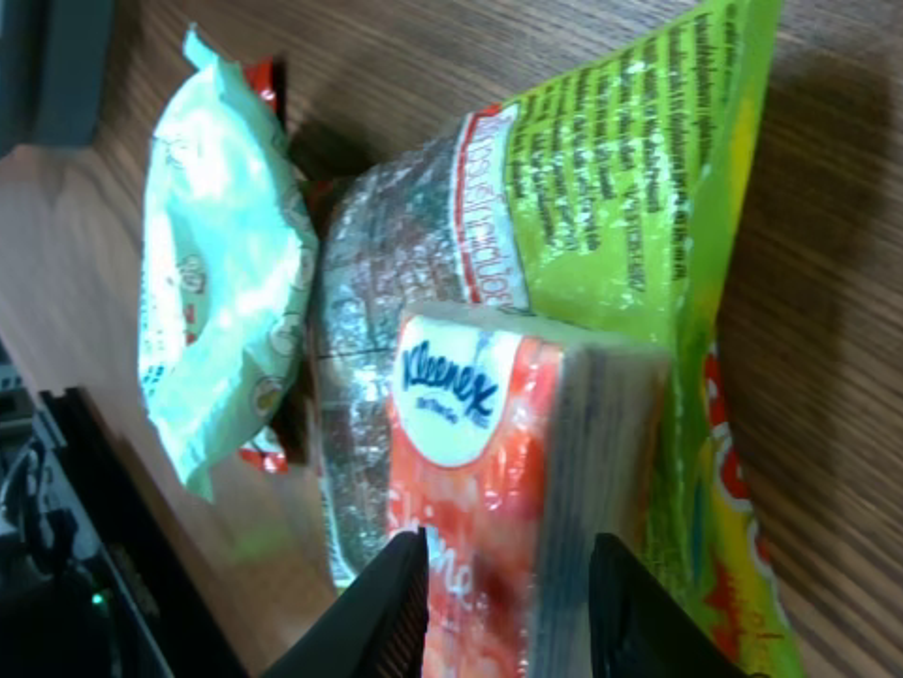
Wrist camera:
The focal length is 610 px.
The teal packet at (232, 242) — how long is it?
102 millimetres.

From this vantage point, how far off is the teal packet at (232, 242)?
171 millimetres.

